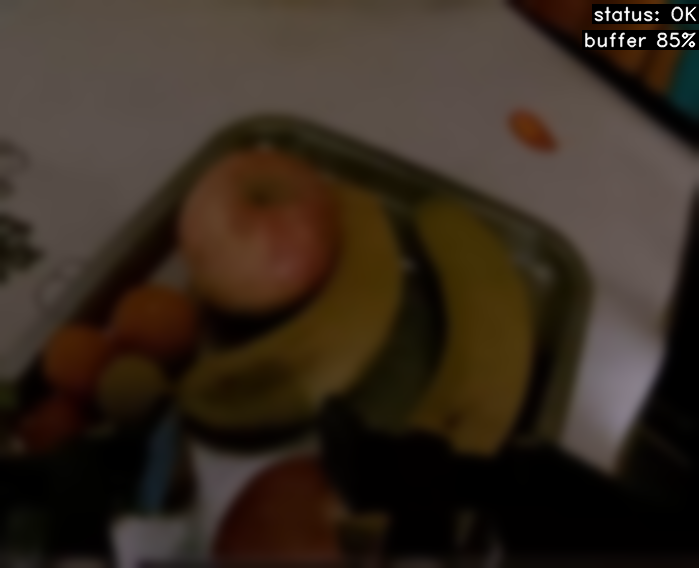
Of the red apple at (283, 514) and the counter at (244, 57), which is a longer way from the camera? The counter.
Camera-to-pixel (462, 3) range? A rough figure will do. 18 inches.
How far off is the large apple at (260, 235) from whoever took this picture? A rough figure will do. 8 inches.
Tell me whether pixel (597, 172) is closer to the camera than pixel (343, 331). No.
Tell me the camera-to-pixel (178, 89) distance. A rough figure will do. 12 inches.
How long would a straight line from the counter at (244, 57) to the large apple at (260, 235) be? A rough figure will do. 8 inches.
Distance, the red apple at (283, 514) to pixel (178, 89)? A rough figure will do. 10 inches.
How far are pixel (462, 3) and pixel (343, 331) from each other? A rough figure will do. 14 inches.
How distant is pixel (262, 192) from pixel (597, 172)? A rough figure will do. 10 inches.
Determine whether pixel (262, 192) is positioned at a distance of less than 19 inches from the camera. Yes.
